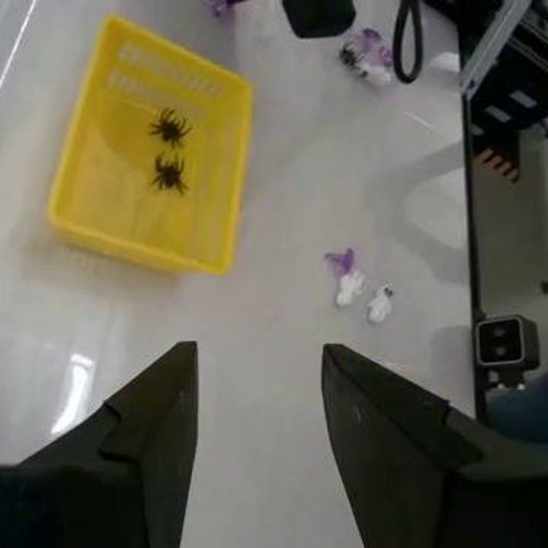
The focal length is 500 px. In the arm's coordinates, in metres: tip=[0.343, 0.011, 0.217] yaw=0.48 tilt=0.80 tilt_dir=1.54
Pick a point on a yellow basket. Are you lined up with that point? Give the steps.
Yellow basket: at (152, 151)
Going straight down, the gripper lands at: (71, 417)
Offset right in the image ≈ 0.040 m
Offset up in the image ≈ 0.191 m
Image right, in the arm's axes = (cos(yaw), sin(yaw)) = (cos(0.48), sin(0.48)) = (0.887, 0.462)
Image up, in the arm's axes = (-sin(yaw), cos(yaw)) = (-0.462, 0.887)
Move = offset right × image right + offset up × image up = 0.040 × (0.887, 0.462) + 0.191 × (-0.462, 0.887) = (-0.053, 0.188) m
Goal = tip + move = (0.343, 0.011) + (-0.053, 0.188) = (0.290, 0.199) m
Length of the move = √((-0.053)² + 0.188²) = 0.195 m
Lined up (within 0.02 m)? 0.195 ≥ 0.02, so no
